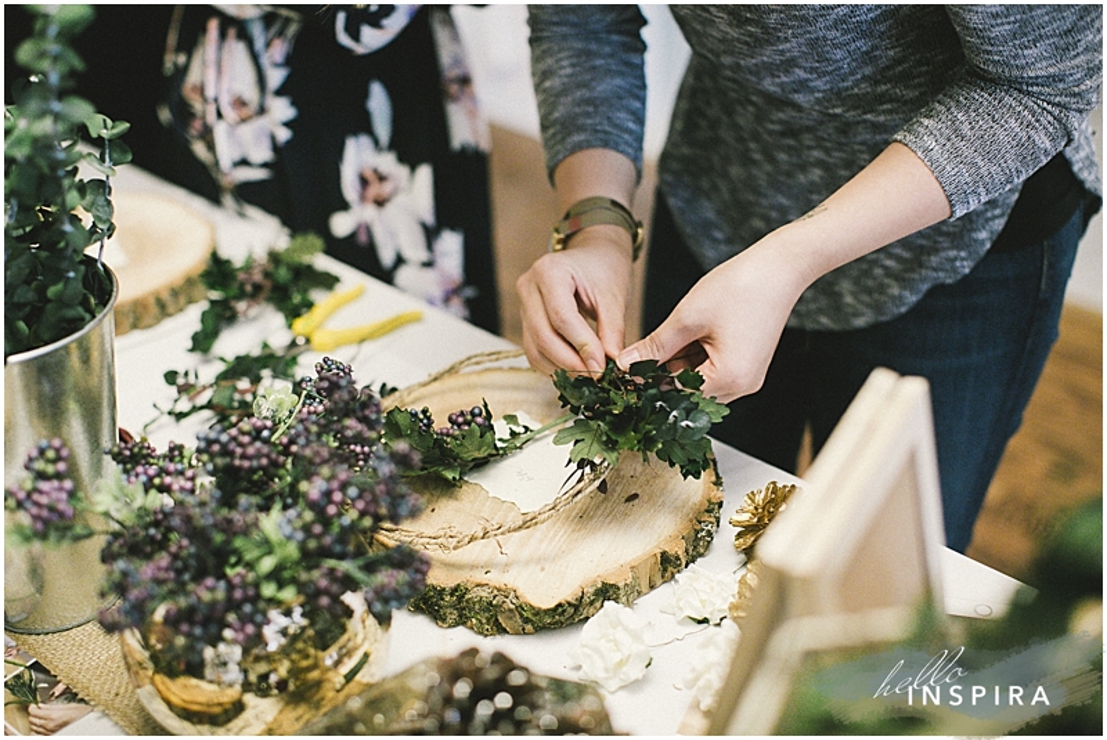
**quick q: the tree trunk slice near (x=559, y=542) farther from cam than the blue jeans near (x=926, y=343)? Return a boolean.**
False

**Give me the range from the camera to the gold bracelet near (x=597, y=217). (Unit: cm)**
115.6

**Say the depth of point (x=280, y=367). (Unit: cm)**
115.0

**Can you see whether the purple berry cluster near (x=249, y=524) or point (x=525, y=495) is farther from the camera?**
point (x=525, y=495)

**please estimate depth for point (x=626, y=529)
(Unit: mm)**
991

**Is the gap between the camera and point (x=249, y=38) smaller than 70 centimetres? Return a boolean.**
False

